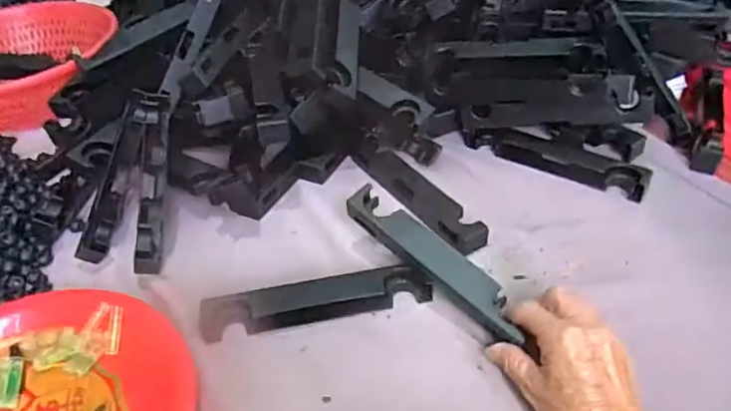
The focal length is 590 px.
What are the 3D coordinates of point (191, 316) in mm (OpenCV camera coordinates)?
(-153, 98, 523)

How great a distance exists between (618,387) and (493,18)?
18.05 inches

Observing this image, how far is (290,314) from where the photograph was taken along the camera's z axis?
51.1 cm

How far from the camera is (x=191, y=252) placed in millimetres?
598

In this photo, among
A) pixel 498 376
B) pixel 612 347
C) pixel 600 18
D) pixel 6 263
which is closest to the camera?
pixel 612 347

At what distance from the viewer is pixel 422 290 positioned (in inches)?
20.29

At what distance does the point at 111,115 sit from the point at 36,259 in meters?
0.185

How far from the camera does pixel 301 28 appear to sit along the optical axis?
68.8cm

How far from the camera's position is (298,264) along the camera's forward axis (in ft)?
1.862

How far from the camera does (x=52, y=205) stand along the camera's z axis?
0.654 metres

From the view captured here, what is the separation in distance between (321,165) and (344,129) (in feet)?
0.161

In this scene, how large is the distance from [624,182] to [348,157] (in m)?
0.294

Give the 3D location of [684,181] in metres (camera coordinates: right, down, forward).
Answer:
(0.334, -0.026, 0.620)

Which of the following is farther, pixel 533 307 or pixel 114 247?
pixel 114 247

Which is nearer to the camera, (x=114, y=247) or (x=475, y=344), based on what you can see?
(x=475, y=344)

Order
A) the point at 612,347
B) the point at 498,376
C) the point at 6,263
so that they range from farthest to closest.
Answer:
the point at 6,263 > the point at 498,376 > the point at 612,347

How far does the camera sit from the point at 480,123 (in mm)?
684

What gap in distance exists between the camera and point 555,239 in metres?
0.564

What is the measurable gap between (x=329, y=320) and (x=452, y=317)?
0.106m

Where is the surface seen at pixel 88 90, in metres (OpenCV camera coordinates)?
(-0.315, -0.131, 0.675)

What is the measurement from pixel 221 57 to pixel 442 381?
17.56 inches

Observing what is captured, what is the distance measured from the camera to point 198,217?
631 millimetres

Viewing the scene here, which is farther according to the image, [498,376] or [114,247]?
[114,247]
